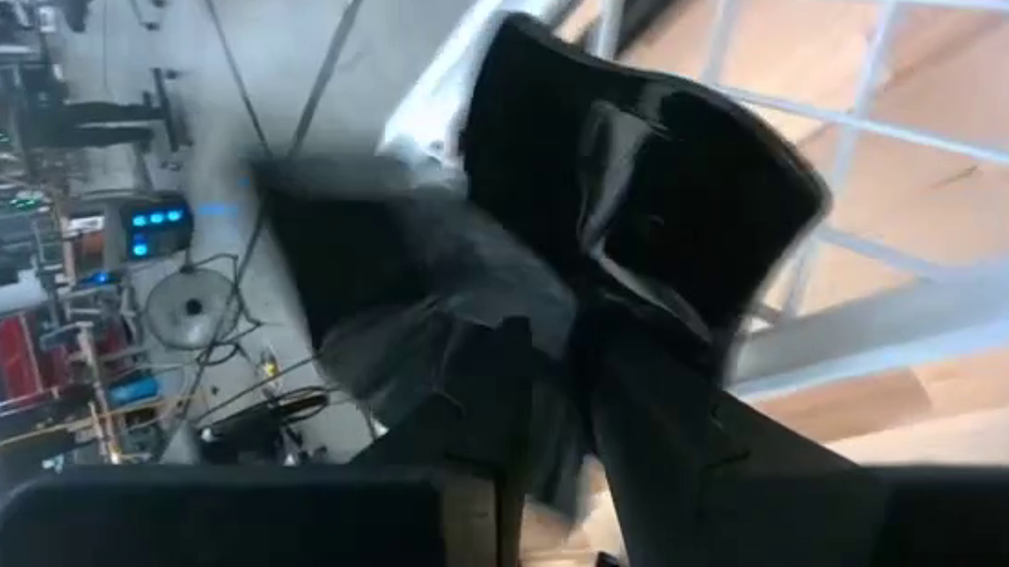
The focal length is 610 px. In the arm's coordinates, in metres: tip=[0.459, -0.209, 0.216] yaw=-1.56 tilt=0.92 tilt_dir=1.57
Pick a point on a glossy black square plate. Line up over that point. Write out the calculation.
Glossy black square plate: pixel (652, 199)
Where the gripper would land: (966, 180)
Offset right in the picture ~ 0.005 m (as if seen from straight overhead; perspective puts the point's pixel left of the landing spot)
Offset up in the picture ~ 0.026 m (as if seen from straight overhead; perspective puts the point's pixel below the landing spot)
Picture right, in the arm's axes = (cos(yaw), sin(yaw)) = (cos(-1.56), sin(-1.56)) = (0.011, -1.000)
Picture up, in the arm's axes = (-sin(yaw), cos(yaw)) = (1.000, 0.011)
Move = offset right * picture right + offset up * picture up = 0.005 * (0.011, -1.000) + 0.026 * (1.000, 0.011) = (0.026, -0.005) m
Goal = tip + move = (0.459, -0.209) + (0.026, -0.005) = (0.485, -0.214) m
Length of the move = sqrt(0.026**2 + (-0.005)**2) = 0.026 m
Lined up before the move (within 0.02 m)? 0.026 >= 0.02, so no
